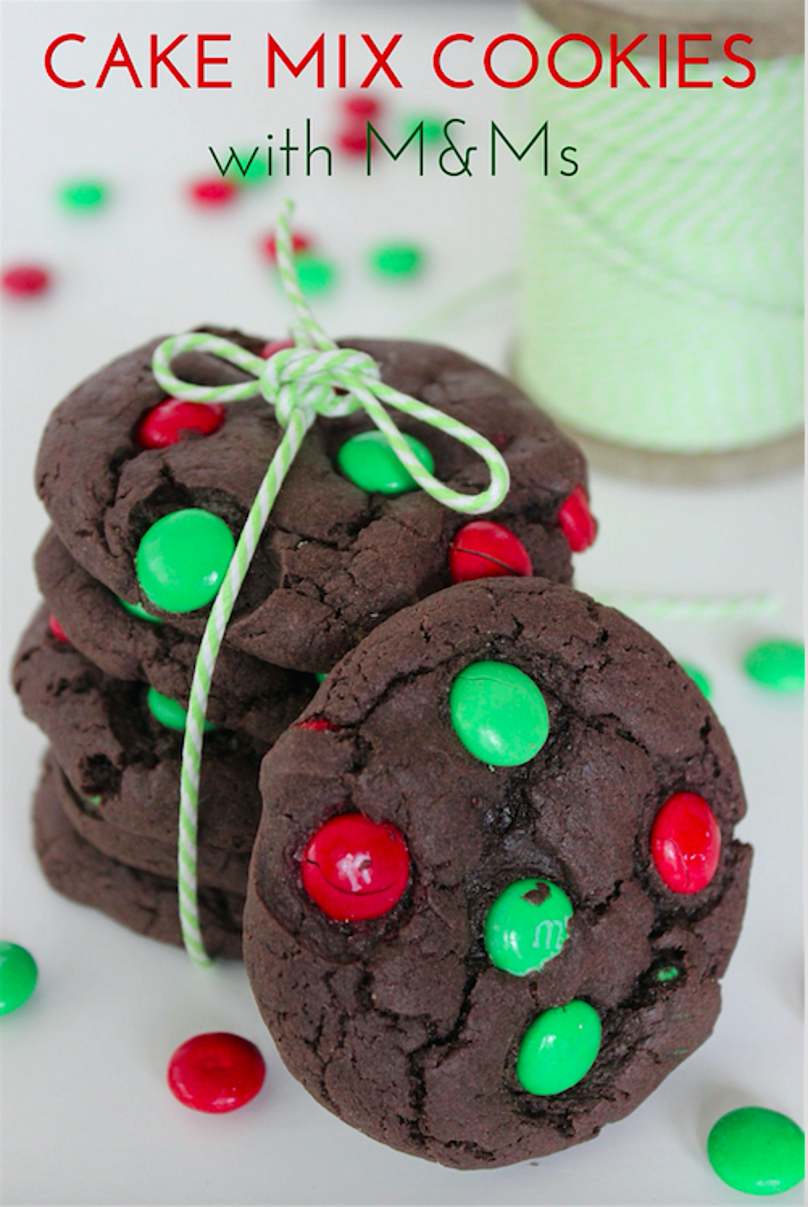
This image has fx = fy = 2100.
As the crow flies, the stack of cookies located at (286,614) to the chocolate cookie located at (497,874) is 0.041 meters.
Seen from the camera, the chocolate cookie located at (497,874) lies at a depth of 0.252 meters.
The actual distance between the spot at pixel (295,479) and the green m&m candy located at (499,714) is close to 0.044 meters.
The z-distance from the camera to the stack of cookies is 0.259 meters.
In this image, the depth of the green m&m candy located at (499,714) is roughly 0.248 meters.
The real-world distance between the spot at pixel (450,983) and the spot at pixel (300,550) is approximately 0.057 meters.
